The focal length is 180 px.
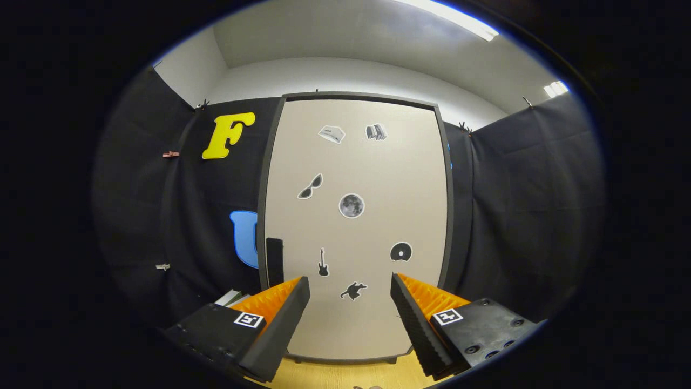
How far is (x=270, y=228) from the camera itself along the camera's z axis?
29.7cm

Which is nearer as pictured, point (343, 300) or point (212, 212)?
point (343, 300)

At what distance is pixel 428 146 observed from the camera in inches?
12.67

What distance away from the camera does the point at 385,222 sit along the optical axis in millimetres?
310

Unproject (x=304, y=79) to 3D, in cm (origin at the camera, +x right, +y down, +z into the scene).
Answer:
(-26.7, -82.1, 76.8)

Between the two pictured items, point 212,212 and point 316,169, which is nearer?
point 316,169

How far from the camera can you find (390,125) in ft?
1.065

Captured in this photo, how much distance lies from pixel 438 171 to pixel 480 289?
858 millimetres

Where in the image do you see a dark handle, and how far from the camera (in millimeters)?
(275, 262), 290 millimeters

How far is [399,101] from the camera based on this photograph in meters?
0.328

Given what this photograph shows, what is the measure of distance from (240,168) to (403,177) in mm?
675

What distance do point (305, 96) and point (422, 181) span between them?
12.72 inches

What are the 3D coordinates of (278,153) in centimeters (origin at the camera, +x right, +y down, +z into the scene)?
(-13.8, -10.7, 30.9)

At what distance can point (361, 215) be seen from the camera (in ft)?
1.016

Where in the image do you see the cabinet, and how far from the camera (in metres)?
(353, 227), 0.307 metres

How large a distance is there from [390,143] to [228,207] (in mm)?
691

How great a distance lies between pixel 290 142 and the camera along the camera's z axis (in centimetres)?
31.2

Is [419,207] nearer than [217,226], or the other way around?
[419,207]

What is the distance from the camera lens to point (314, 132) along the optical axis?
1.040 ft
